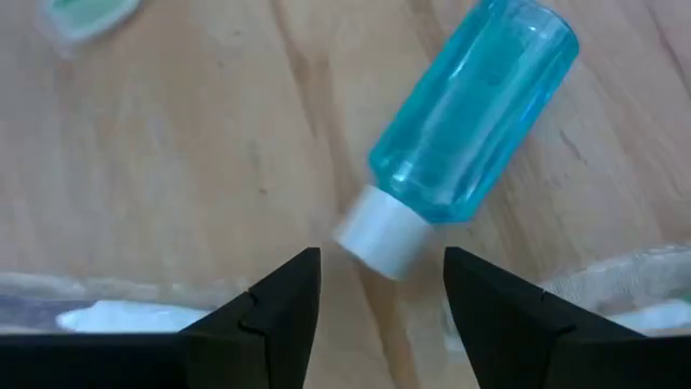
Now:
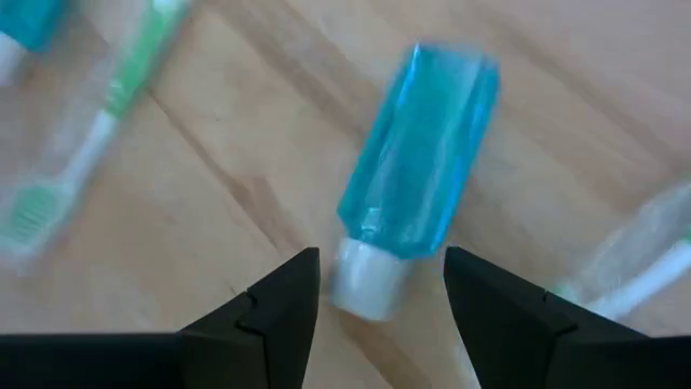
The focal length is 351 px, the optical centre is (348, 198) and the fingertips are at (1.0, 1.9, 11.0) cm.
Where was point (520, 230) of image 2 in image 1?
[558, 218]
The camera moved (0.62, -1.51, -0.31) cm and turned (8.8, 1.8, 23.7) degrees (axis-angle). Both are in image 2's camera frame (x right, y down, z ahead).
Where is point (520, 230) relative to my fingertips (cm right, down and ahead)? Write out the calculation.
Match in image 1: (558, 218)
Lens distortion: small
Without the rotation = (558, 218) rotated by (-8.8, -1.8, -23.7) degrees = (545, 187)
Shift in y = 187 - 230 = -43 px
Pixels from centre = 187 - 198 = -11 px
Depth = (focal length · move down - pixels from centre · move ahead) / shift = (351 · (-1.51) - (-11) · (-0.31)) / (-43) = (-530.01 - 3.41) / (-43) = -533.42 / (-43) = 12.4 cm
Right of the camera = (x - centre x) · depth / focal length = (520 - 348) · 12.4 / 351 = 6.1 cm
Down from the camera = (y - centre y) · depth / focal length = (230 - 198) · 12.4 / 351 = 1.1 cm
From the fingertips = (right, down, depth) - fingertips = (6.1, 1.1, 12.4) - (1.0, 1.9, 11.0) = (5.1, -0.8, 1.4) cm
Between the fingers? no
